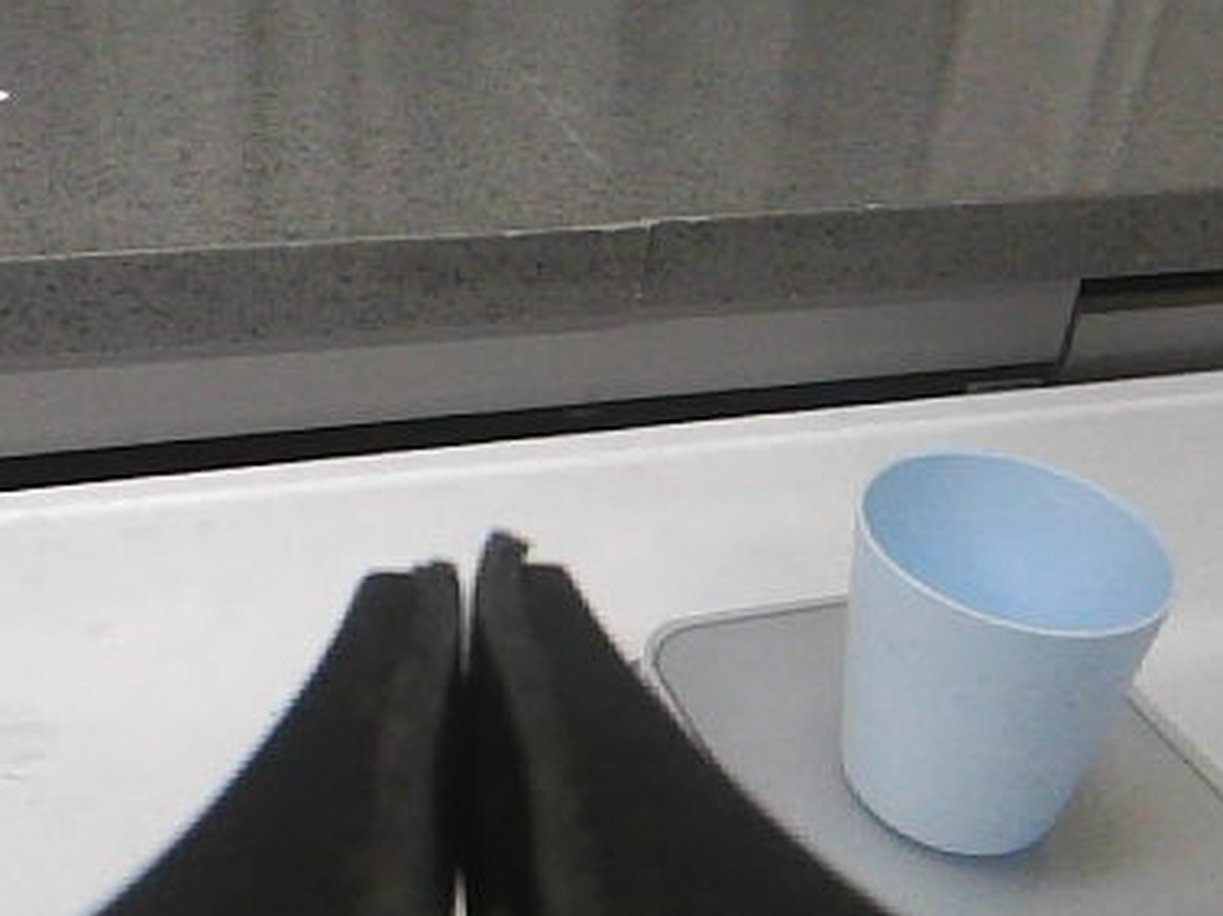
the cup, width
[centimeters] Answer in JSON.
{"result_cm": 7}
